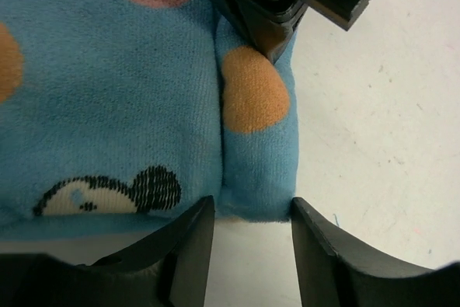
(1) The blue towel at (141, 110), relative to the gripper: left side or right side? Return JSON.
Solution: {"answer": "left"}
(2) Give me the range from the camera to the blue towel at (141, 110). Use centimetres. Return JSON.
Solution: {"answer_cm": 13.4}
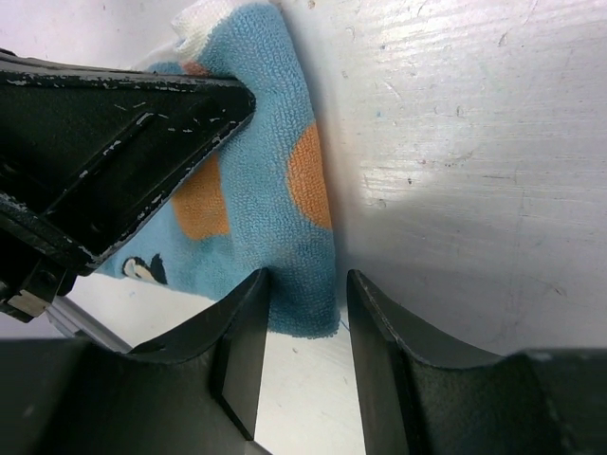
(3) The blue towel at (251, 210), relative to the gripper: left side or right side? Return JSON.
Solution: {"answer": "left"}
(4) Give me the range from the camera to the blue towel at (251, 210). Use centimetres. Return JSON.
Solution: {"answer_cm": 14.2}
